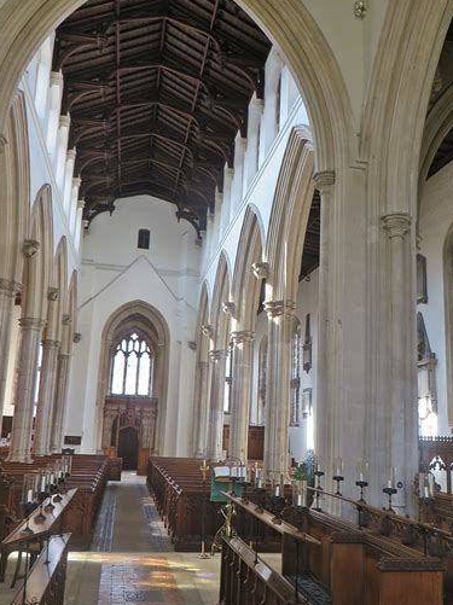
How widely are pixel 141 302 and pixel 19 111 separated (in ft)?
41.2

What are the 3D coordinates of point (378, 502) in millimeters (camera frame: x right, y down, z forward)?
(1518, 2001, 6302)

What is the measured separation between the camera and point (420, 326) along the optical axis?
46.4 ft

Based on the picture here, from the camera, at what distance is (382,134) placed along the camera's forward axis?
23.7ft

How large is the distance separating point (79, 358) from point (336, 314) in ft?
50.4

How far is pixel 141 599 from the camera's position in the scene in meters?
5.20

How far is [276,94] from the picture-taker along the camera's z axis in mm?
12989

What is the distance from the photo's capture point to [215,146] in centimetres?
1728

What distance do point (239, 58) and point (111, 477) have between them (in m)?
11.6

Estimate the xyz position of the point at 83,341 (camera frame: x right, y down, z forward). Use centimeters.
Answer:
(-476, 129, 2107)

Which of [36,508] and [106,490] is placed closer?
[36,508]

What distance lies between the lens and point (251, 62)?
1316 centimetres

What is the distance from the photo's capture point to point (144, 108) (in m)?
16.7

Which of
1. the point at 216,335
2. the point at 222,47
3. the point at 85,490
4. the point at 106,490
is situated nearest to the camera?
the point at 85,490

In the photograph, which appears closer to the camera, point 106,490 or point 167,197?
point 106,490

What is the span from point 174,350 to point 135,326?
9.50 ft

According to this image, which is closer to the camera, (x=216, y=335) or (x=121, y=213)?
(x=216, y=335)

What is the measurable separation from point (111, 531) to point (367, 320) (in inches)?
196

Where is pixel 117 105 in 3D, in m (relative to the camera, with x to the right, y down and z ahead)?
(-2.71, -4.91, 15.79)

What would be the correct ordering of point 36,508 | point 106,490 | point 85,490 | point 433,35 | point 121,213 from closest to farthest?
point 36,508 < point 433,35 < point 85,490 < point 106,490 < point 121,213

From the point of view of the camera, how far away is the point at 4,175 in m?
9.81

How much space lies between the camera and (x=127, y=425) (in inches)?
900

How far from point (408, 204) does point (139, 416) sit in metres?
17.6
